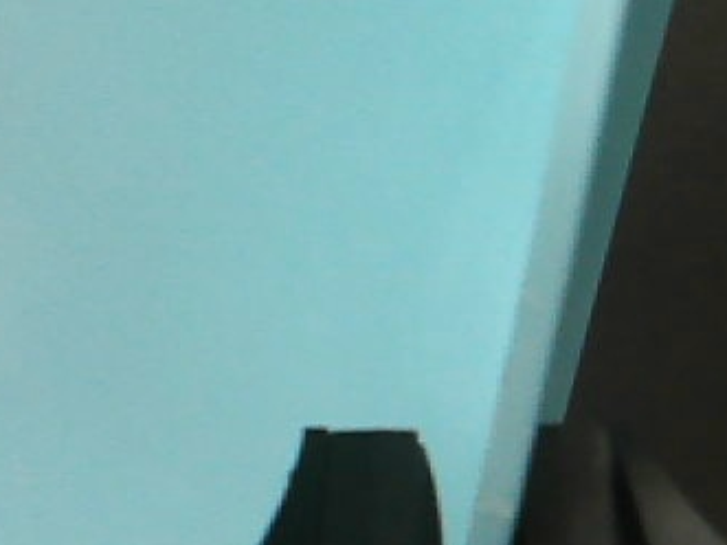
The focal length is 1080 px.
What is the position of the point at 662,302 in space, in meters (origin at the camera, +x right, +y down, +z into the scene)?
(0.138, 0.014, 0.496)

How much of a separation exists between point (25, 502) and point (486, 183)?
116 mm

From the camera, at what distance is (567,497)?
0.334 ft

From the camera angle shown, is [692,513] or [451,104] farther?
[451,104]

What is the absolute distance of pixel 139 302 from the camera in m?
0.209

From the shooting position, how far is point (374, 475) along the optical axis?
4.04 inches

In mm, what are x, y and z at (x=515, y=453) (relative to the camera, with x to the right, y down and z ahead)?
(15, 18, 106)

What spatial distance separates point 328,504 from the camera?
99 millimetres

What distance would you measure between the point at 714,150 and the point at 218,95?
0.378 meters

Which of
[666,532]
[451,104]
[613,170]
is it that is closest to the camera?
[666,532]

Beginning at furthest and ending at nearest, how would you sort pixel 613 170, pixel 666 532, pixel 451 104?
pixel 451 104, pixel 613 170, pixel 666 532

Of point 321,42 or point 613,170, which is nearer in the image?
point 613,170

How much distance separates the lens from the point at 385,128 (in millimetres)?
184

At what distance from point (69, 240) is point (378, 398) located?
0.227ft

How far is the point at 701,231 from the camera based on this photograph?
0.502 m

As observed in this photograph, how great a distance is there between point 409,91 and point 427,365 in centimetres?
4.7

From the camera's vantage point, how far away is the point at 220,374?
0.204m

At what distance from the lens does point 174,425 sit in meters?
0.210

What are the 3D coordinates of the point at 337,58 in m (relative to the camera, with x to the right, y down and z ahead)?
(-0.005, -0.037, 0.185)

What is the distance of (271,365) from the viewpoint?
0.200 m

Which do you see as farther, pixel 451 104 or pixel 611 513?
pixel 451 104

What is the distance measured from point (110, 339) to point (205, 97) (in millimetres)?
51
